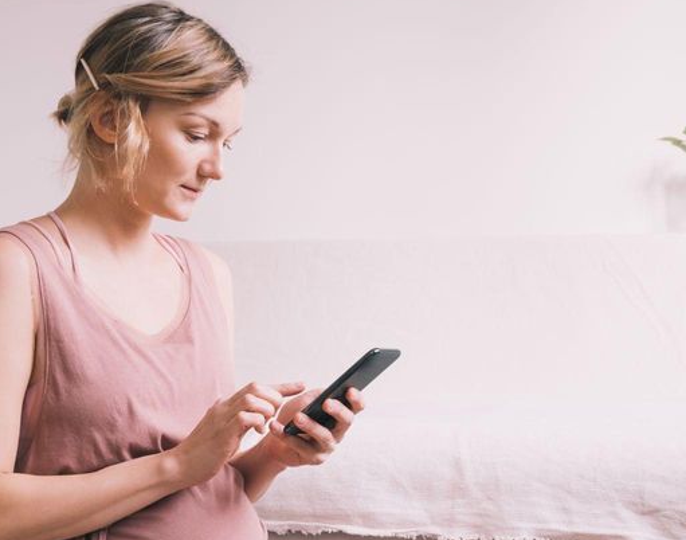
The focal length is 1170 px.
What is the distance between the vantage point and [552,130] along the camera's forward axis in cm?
288

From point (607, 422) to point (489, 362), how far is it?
0.67 meters

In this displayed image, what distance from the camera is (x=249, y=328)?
2590 mm

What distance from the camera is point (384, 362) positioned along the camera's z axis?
52.2 inches

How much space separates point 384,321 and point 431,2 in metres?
0.89

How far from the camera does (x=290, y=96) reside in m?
3.02

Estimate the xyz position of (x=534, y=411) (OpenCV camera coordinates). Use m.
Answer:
(0.33, 0.24, 2.00)

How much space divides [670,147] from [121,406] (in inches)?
73.6

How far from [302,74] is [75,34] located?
0.65 m

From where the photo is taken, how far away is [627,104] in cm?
285

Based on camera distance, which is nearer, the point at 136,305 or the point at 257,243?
the point at 136,305

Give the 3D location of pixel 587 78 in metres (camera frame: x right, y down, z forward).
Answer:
(0.58, -0.45, 2.88)

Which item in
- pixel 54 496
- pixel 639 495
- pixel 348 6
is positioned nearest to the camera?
pixel 54 496

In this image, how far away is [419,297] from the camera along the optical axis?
255 cm

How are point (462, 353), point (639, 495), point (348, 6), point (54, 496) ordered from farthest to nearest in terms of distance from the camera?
1. point (348, 6)
2. point (462, 353)
3. point (639, 495)
4. point (54, 496)

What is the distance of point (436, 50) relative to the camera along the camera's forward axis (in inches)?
117

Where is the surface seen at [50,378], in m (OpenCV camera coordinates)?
(-0.33, 0.12, 1.31)

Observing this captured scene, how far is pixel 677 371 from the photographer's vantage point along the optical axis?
242cm

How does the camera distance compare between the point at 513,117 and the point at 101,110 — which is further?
the point at 513,117

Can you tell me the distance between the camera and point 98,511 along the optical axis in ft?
4.11

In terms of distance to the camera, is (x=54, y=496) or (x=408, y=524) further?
(x=408, y=524)

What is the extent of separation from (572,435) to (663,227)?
1162mm

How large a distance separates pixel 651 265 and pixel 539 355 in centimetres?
30
